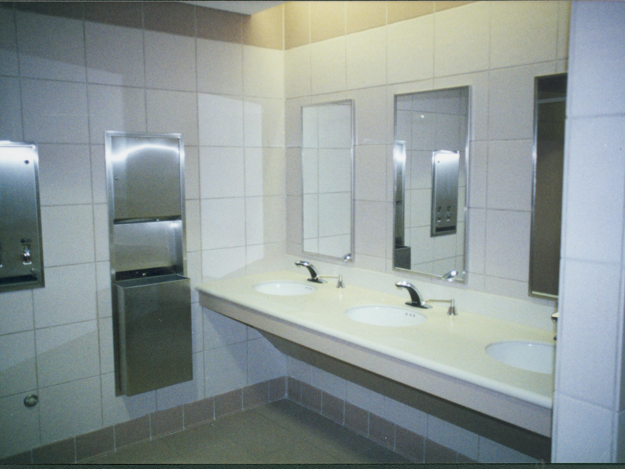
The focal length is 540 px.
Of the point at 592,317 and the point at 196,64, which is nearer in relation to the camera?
the point at 592,317

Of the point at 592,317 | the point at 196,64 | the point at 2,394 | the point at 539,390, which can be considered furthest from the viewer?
the point at 196,64

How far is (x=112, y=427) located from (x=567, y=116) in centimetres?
298

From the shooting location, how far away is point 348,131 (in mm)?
3336

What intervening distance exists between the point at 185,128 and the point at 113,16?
73 centimetres

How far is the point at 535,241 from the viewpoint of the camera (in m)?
2.45

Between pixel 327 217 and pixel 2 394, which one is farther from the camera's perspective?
pixel 327 217

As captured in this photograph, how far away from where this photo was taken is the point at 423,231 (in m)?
2.92

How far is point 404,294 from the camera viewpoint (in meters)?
3.09

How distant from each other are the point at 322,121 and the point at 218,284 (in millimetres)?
1262

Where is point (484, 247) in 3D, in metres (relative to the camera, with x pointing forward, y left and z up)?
(2.67, -0.86, -0.06)

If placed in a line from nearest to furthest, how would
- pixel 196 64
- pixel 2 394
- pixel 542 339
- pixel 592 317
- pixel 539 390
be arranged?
pixel 592 317 → pixel 539 390 → pixel 542 339 → pixel 2 394 → pixel 196 64

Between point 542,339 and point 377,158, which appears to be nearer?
point 542,339

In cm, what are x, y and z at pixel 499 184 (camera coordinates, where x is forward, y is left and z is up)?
(257, -90, 24)

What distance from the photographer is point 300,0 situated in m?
3.53

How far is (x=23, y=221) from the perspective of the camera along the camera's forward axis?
2867mm

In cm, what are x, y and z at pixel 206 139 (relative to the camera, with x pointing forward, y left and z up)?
(348, 68, 61)

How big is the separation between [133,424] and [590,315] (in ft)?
9.12

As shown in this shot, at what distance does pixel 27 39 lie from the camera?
110 inches

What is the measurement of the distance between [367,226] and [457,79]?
3.34 feet

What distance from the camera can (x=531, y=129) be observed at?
95.4 inches

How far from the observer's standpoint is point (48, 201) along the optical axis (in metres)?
2.92

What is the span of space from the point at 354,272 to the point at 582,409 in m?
1.95
